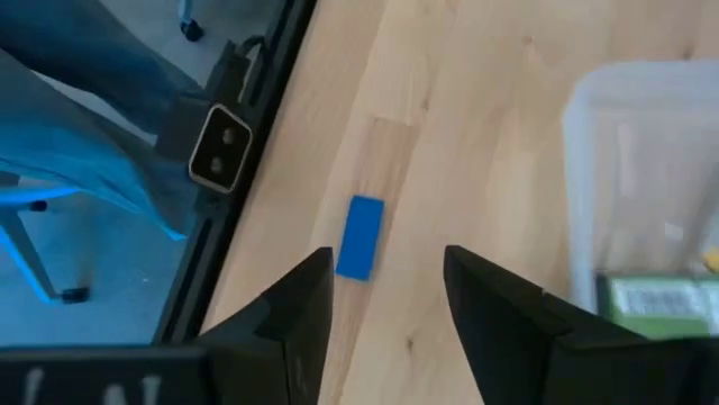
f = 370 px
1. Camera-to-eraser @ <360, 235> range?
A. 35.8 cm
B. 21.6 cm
B
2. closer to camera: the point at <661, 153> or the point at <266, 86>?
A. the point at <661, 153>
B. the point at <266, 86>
A
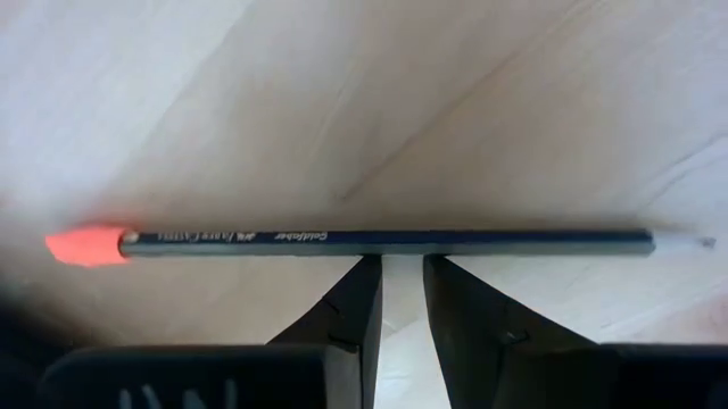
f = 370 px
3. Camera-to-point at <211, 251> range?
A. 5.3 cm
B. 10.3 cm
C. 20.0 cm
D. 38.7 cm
B
